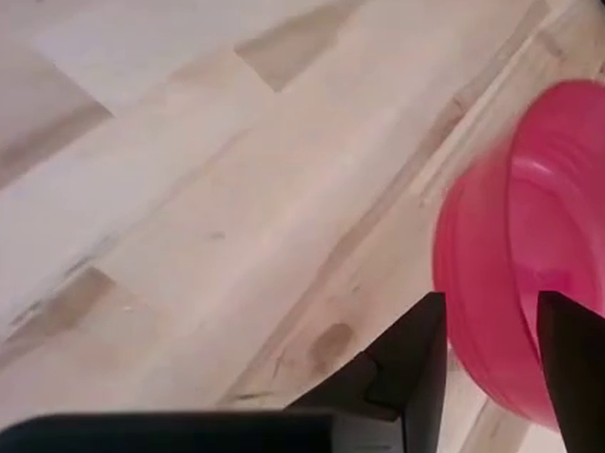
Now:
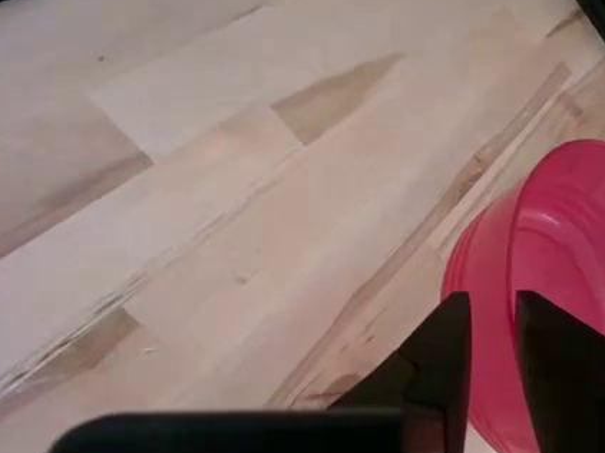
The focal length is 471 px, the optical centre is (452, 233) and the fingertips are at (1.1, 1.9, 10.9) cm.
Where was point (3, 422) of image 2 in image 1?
out of view
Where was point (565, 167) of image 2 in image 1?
[554, 111]
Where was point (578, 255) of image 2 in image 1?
[569, 204]
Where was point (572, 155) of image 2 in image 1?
[560, 98]
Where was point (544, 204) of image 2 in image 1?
[532, 151]
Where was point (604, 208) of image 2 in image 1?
[593, 152]
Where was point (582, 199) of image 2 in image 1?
[571, 144]
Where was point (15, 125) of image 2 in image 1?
out of view
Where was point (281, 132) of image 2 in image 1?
[248, 78]
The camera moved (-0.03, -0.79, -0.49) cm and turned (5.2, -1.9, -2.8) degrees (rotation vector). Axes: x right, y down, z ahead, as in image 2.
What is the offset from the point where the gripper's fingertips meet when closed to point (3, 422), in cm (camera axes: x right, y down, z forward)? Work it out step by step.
Same point in image 1: out of view, so can't triangulate
Estimated depth ≈ 18.4 cm
Right of the camera ≈ -17.8 cm
Down from the camera ≈ 7.4 cm
From the fingertips = (right, down, depth) - fingertips = (-17.8, 7.4, 18.4) - (1.1, 1.9, 10.9) = (-18.9, 5.5, 7.5) cm
Between the fingers? no
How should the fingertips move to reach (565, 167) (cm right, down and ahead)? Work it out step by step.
Same point in image 1: (554, 111)
Lens distortion: small
Corrected for the turn = (554, 111) rotated by (-5.2, 1.9, 2.8) degrees = (573, 160)
Parallax in x = 573 - 565 = 8 px, too small to triangulate
Estimated depth ≈ 17.2 cm
Right of the camera = (x - centre x) · depth / focal length = (565 - 452) · 17.2 / 471 = 4.1 cm
Down from the camera = (y - centre y) · depth / focal length = (167 - 233) · 17.2 / 471 = -2.4 cm
From the fingertips = (right, down, depth) - fingertips = (4.1, -2.4, 17.2) - (1.1, 1.9, 10.9) = (3.0, -4.3, 6.3) cm
Between the fingers? no
